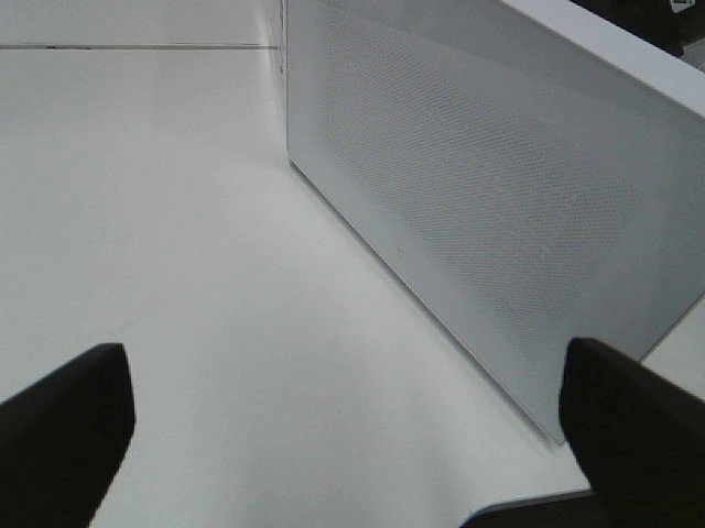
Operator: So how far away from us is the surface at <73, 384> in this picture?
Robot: 0.097 m
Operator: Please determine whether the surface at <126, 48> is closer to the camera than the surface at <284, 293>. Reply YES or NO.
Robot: NO
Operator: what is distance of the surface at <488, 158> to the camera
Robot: 0.296 m
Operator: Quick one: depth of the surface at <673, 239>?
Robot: 0.226 m
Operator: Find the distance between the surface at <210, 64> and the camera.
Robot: 0.616 m
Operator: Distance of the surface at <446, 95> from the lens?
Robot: 0.303 m
